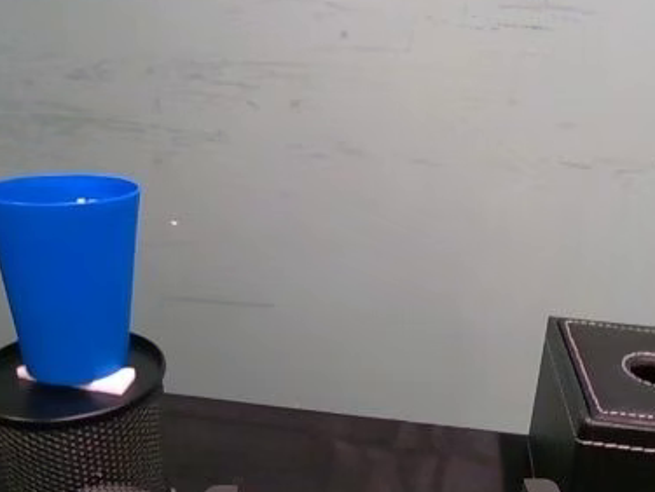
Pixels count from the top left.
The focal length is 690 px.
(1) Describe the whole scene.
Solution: A blue cup stands on a pale piece of material on top of a black, round mesh holder at the left. A black box with light stitching and an opening in its top sits at the right. Both are on a dark surface in front of a scuffed grey wall.
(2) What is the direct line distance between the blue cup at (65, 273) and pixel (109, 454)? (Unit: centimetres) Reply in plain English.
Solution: The blue cup at (65, 273) and pixel (109, 454) are 7.6 cm apart.
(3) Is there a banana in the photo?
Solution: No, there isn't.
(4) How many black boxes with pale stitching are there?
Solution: One
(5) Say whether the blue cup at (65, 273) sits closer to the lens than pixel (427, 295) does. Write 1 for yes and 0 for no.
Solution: 1
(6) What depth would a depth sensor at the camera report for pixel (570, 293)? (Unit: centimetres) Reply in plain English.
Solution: Relative to the camera, pixel (570, 293) sits at a depth of 73.0 cm.
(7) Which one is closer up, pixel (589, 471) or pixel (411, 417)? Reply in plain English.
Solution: Between pixel (589, 471) and pixel (411, 417), the one closer to the camera is pixel (589, 471).
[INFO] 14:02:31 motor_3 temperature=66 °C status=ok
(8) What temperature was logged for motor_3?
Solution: 66 °C
